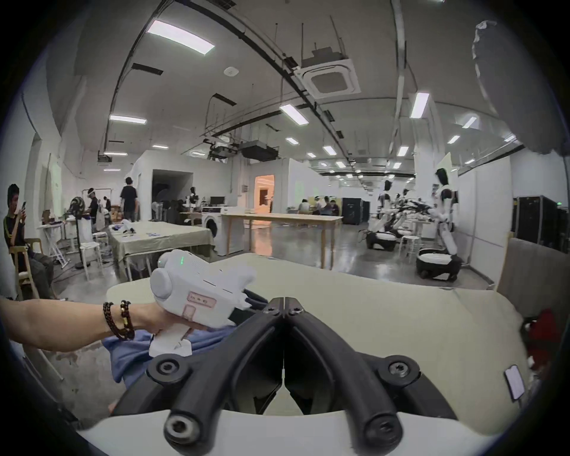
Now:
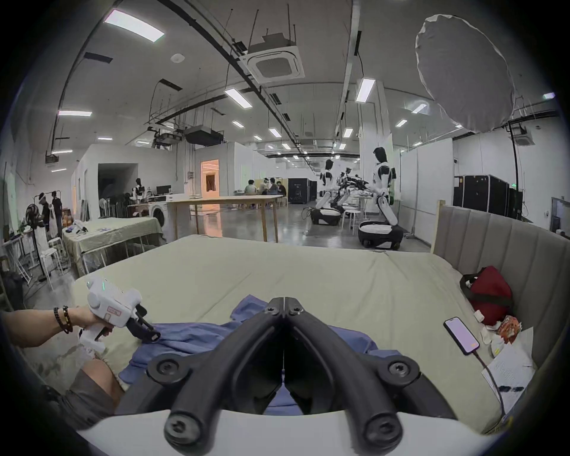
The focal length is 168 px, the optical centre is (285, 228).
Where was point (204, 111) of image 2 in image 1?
[259, 127]
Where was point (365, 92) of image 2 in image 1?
[420, 107]
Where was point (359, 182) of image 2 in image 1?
[421, 206]
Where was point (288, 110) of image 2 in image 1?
[341, 127]
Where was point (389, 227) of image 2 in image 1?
[449, 257]
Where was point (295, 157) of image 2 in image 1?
[348, 175]
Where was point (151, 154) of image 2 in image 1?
[207, 165]
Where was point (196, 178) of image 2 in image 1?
[250, 192]
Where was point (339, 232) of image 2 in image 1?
[395, 258]
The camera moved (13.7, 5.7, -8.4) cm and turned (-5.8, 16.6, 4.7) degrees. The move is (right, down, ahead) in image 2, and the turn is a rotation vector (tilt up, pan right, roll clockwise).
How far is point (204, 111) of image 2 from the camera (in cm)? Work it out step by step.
Same point in image 1: (259, 127)
Lens distortion: too large to triangulate
Depth by eye ~ 636.9 cm
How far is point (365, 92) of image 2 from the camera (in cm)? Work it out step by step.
Same point in image 1: (420, 107)
Lens distortion: too large to triangulate
Depth by eye ~ 296.5 cm
